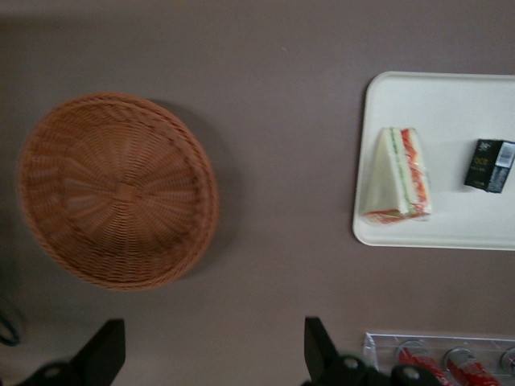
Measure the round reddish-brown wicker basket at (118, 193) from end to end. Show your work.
Actual size ≈ 28.9 cm
Edges: (35, 129), (202, 253)
Size in the image = √((202 - 35)² + (253 - 129)²) = 208 px
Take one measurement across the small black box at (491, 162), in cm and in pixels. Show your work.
Actual size ≈ 7.1 cm
Edges: (483, 189), (499, 140)
Size in the image = √((499 - 483)² + (189 - 140)²) = 52 px
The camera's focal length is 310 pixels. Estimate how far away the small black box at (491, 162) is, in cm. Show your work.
Distance = focal length × actual size / size in the image = 310 × 7.1 / 52 = 42.3 cm
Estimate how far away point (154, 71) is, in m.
0.461
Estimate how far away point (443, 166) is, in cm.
48.3
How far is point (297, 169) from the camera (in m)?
0.490
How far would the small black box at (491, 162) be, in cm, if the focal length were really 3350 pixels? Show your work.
Distance = focal length × actual size / size in the image = 3350 × 7.1 / 52 = 457.4 cm
